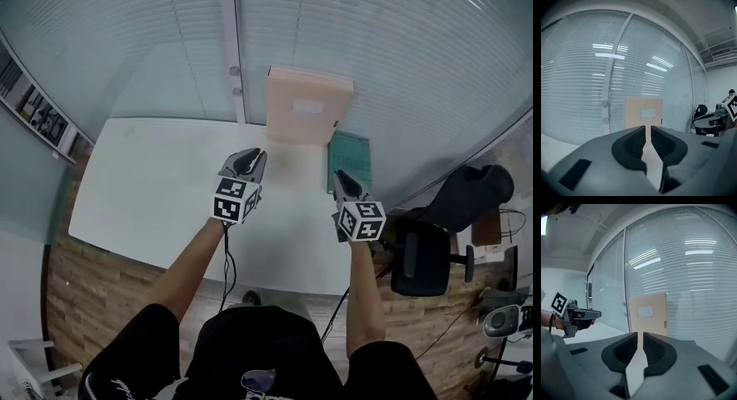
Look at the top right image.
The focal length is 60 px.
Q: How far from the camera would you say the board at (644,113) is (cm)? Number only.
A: 31.1
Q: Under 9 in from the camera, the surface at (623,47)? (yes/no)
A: No
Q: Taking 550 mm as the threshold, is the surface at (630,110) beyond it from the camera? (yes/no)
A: No
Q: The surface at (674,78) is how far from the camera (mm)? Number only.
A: 536
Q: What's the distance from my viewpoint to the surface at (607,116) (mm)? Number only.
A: 310
